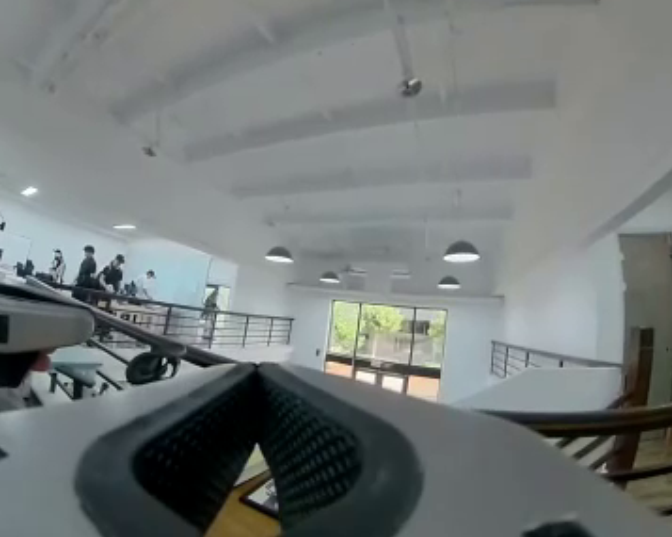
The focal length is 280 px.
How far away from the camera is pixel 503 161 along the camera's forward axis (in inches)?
159.81

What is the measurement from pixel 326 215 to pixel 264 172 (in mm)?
1756

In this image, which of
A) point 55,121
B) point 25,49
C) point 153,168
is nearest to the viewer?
point 25,49

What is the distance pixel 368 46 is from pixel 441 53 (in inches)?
28.29

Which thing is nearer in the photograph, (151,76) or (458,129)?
(151,76)

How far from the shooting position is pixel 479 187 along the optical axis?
4.615m

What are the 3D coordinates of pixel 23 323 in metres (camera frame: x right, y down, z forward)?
(-0.182, 0.043, 0.109)

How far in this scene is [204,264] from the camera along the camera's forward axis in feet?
17.554

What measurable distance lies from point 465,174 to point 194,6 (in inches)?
165.05

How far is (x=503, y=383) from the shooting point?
2077mm

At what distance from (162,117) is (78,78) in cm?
132.0

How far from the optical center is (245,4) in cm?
163.5

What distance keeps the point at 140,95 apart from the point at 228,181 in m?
2.663

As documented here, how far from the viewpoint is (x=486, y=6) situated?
158.0cm

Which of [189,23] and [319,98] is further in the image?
[319,98]

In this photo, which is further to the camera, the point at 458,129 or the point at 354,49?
the point at 458,129

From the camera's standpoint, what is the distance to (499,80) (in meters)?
2.565

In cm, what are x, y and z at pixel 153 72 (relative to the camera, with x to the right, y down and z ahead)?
(-194.4, -215.5, 224.3)

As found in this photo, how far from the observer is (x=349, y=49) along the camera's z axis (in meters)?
2.272

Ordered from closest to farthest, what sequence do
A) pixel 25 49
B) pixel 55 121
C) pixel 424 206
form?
pixel 25 49
pixel 55 121
pixel 424 206

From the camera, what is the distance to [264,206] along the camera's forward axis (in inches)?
227.23

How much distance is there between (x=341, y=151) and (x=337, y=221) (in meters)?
2.115

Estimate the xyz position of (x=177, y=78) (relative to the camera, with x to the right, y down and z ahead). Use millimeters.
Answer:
(-1703, -2130, 2409)
